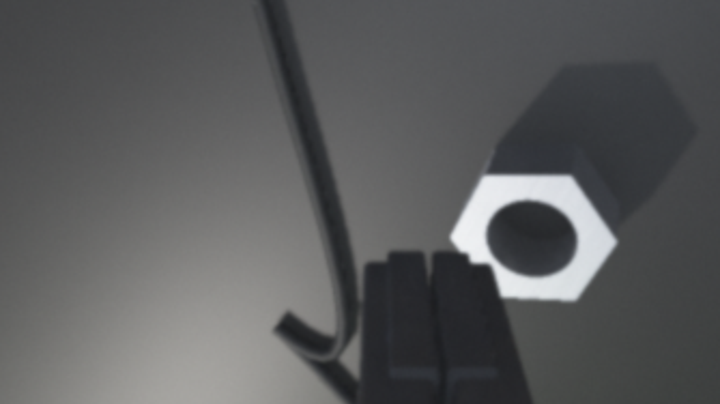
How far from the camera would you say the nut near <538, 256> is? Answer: 19.2 centimeters.
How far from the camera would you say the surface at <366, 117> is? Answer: 19.7 centimeters.
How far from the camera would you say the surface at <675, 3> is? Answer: 16.2 centimeters.
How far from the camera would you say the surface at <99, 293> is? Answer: 25.8 centimeters.
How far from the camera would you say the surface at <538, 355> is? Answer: 21.7 centimeters.
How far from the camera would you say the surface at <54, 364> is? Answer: 28.4 centimeters.
